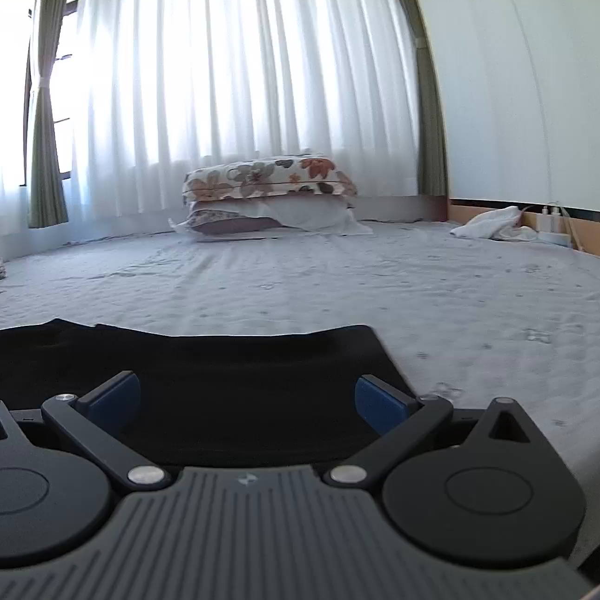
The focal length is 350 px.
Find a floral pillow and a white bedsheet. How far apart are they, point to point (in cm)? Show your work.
Floral pillow: at (303, 174), depth ≈ 131.6 cm
White bedsheet: at (476, 321), depth ≈ 37.6 cm
Gap across the image ≈ 50.5 cm
Depth gap = 131.6 − 37.6 = 94.0 cm
Distance = √(gap across the image² + depth gap²) = √(50.5² + 94.0²) = 106.7 cm
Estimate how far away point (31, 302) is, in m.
0.618
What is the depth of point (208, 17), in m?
1.518
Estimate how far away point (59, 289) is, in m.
0.714
